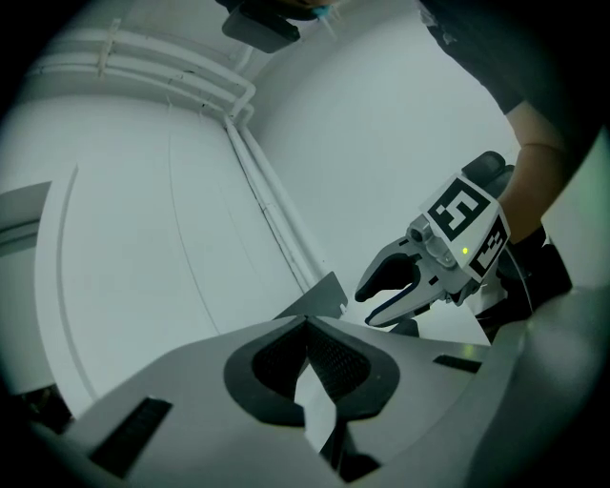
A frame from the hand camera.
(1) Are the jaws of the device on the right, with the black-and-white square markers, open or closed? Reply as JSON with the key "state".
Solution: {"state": "open"}
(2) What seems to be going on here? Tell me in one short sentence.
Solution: Someone seems to be holding up a hand-held gripper, though the exact task isn't clear.
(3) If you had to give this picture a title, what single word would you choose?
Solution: Robotics
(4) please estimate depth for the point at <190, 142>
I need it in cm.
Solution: ~66 cm
